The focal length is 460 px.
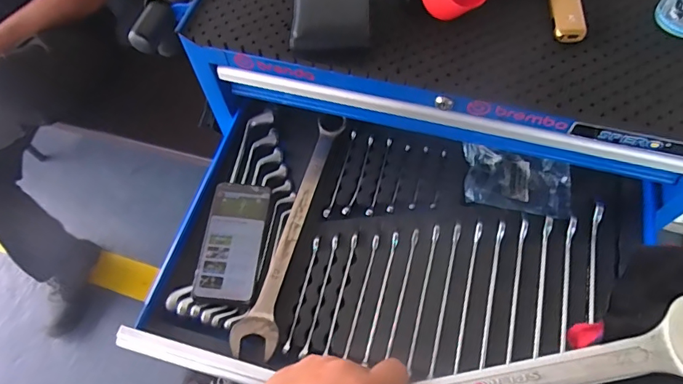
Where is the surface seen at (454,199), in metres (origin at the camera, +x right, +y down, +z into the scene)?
(0.153, 0.010, 0.621)

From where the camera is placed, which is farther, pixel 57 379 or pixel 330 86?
pixel 57 379

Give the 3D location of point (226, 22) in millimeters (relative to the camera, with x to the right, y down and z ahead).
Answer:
(-142, -209, 562)

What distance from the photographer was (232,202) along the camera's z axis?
2.028ft

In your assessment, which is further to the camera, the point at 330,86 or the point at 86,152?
the point at 86,152

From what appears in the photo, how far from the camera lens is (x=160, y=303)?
0.571 m

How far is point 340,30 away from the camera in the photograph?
52.2cm

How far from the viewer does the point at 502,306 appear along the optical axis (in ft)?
1.821

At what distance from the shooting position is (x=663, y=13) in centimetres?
53.2

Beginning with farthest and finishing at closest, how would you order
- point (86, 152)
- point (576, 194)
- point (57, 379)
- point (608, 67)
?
1. point (86, 152)
2. point (57, 379)
3. point (576, 194)
4. point (608, 67)

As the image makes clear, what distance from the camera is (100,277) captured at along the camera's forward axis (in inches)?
54.87

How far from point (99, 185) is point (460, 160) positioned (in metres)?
1.406

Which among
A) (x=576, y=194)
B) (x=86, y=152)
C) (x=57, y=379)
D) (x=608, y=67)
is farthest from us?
(x=86, y=152)

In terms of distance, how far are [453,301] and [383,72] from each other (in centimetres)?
28.8

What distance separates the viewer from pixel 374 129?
67.8 centimetres

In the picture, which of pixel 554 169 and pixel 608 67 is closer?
pixel 608 67

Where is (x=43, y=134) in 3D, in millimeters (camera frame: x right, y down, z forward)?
(-1071, -207, 1642)

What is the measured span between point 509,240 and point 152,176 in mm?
1307

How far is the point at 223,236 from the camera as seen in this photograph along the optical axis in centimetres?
59.6

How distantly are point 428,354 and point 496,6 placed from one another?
425 mm

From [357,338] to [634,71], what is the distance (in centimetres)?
43.7

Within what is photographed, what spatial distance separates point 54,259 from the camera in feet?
4.312

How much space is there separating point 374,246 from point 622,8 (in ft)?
1.371
